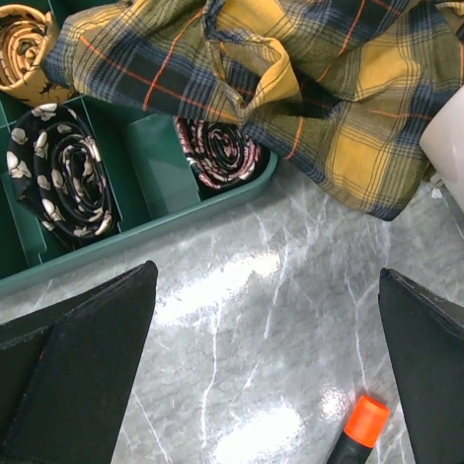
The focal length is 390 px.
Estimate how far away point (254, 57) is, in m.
0.237
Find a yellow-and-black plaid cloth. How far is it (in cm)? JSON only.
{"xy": [335, 78], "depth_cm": 27.8}
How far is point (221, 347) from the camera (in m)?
0.333
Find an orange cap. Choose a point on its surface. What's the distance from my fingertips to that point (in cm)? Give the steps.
Where the fingertips would meet: at (266, 275), depth ≈ 14.9 cm
Orange cap: at (365, 425), depth ≈ 30.8 cm
Ahead = object depth - fingertip depth = 30.8 - 14.9 = 15.9 cm
Right of the fingertips ≈ 7.3 cm
Down from the fingertips ≈ 13.9 cm
Straight-line distance = √(ahead² + right² + down²) = √(15.9² + 7.3² + 13.9²) = 22.3 cm
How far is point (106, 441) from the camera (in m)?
0.108
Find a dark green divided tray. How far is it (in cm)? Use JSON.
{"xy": [14, 256], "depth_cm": 33.0}
